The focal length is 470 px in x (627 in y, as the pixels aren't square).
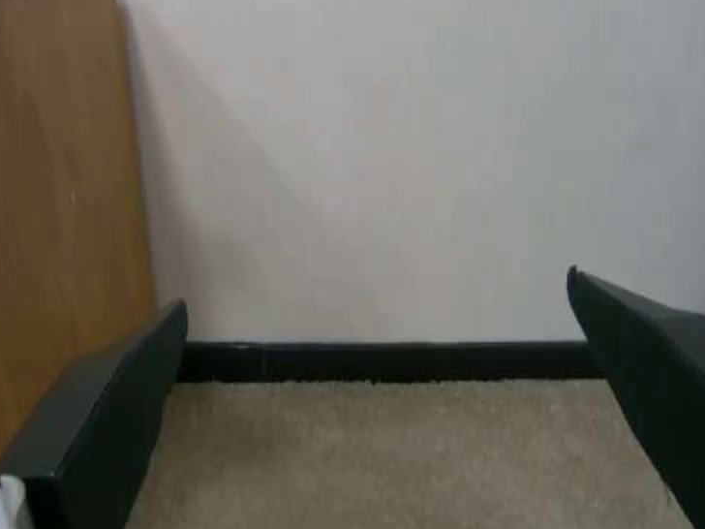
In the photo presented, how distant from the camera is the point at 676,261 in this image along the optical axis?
0.721 m

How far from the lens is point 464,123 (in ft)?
2.095

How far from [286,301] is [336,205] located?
140 mm

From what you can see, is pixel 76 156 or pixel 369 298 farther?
pixel 369 298

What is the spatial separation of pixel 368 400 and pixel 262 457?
0.578ft

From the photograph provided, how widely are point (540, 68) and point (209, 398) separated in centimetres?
59.5

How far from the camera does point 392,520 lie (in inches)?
23.05

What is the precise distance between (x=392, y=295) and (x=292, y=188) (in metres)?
0.196

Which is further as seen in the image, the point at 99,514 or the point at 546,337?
the point at 546,337

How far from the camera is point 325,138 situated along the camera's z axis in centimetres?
63.7

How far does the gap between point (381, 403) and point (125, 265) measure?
1.291ft

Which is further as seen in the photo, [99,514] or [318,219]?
[318,219]

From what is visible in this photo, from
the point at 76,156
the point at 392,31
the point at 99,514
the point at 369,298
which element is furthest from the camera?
the point at 369,298

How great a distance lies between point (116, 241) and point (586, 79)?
62.1 centimetres

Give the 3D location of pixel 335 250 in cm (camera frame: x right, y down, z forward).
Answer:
(-2.6, -1.6, 69.4)

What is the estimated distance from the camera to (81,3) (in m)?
0.477

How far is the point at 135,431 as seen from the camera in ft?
0.323

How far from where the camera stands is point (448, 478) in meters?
0.636

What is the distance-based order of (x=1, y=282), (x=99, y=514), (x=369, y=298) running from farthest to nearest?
1. (x=369, y=298)
2. (x=1, y=282)
3. (x=99, y=514)

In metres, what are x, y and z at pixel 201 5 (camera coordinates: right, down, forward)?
(-0.188, -0.242, 0.576)

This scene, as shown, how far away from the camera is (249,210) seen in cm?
66.9

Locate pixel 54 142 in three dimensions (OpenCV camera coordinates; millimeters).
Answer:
(-281, -86, 433)

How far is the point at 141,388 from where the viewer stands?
0.336ft
